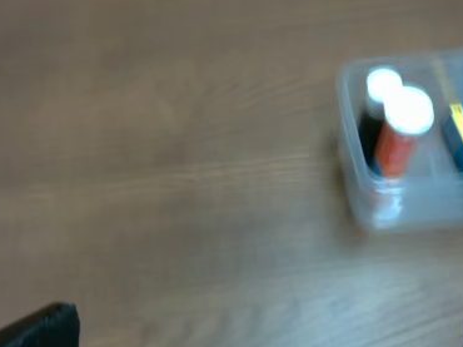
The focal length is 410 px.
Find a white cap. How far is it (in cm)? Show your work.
Position in the image: (407, 104)
Edges: (384, 111), (433, 111)
Apparent size = 433 − 384 = 49 px
Actual size ≈ 3.4 cm
Depth = focal length × actual size ÷ apparent size = 410 × 3.4 ÷ 49 = 28.4 cm
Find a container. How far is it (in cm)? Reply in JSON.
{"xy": [434, 198], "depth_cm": 32.0}
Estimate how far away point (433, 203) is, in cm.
33.4
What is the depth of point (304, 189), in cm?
41.8
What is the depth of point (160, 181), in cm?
42.9
